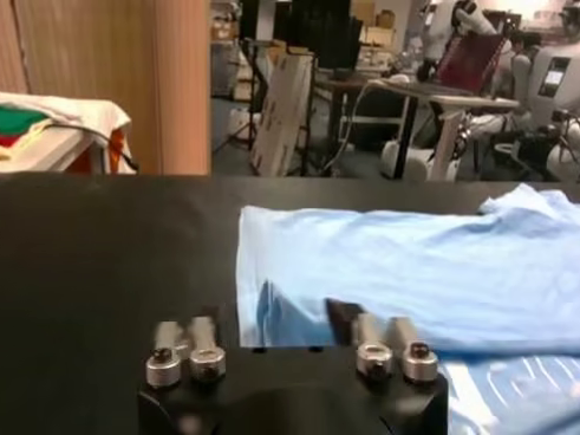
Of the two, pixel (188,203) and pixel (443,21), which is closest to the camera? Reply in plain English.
Comparing pixel (188,203) and pixel (443,21), the smaller distance from the camera belongs to pixel (188,203).
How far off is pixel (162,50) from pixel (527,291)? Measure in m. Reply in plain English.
The straight-line distance between pixel (527,291) and pixel (162,50) is 1.62 metres.
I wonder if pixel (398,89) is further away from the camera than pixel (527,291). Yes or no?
Yes
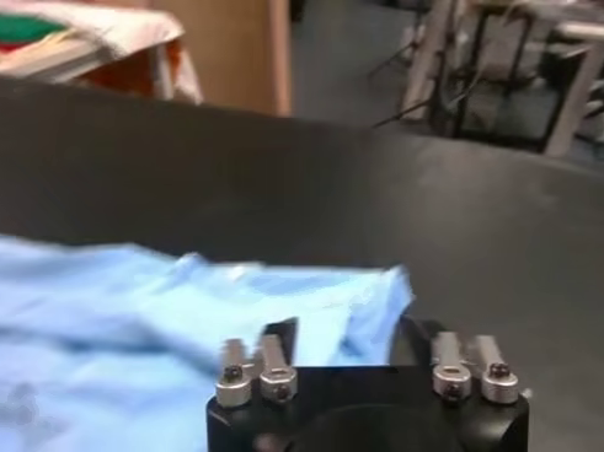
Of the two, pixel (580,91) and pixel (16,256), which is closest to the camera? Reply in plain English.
Comparing pixel (580,91) and pixel (16,256), the smaller distance from the camera belongs to pixel (16,256).
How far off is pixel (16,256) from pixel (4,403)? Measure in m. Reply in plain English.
The straight-line distance between pixel (4,403) and pixel (16,256) is 0.14 metres.
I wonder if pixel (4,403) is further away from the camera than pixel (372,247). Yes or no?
No
